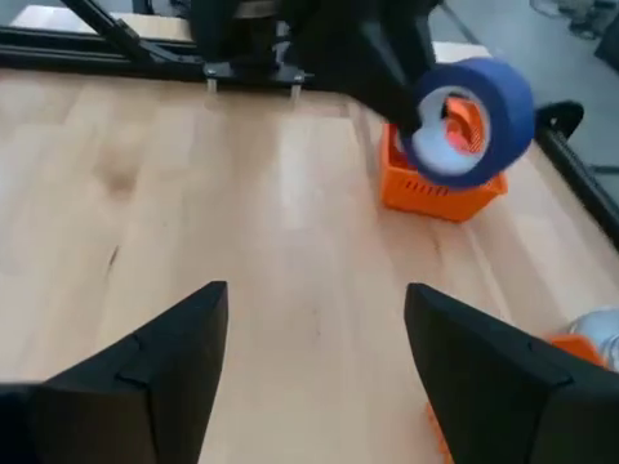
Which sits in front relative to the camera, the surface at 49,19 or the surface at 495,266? Of the surface at 49,19 and the surface at 495,266, the lower depth value goes to the surface at 495,266.
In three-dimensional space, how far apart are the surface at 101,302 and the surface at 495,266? The Euclidean distance from the surface at 101,302 to the surface at 495,266 measures 342 mm.
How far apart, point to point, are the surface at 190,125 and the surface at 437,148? Taking depth into account, the surface at 190,125 and the surface at 437,148 are 323 mm apart.
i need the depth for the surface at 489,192 The surface at 489,192 sits 383 mm from the camera.
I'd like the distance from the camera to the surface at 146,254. From the lens, the surface at 146,254 is about 339 mm away.
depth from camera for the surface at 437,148 The surface at 437,148 is at a depth of 223 mm.
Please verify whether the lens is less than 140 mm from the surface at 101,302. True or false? False.
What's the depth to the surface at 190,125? The surface at 190,125 is at a depth of 463 mm.
